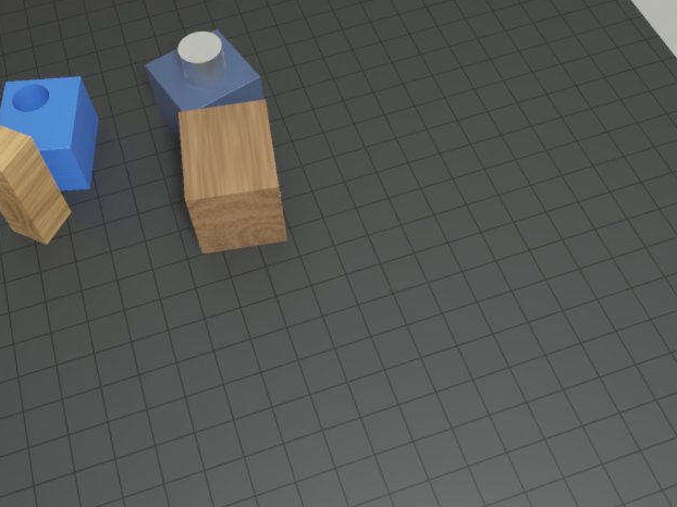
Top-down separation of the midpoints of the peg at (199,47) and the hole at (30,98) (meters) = 0.15m
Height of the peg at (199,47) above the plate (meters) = 0.03m
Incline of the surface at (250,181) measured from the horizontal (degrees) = 0°
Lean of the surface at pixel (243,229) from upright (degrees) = 0°
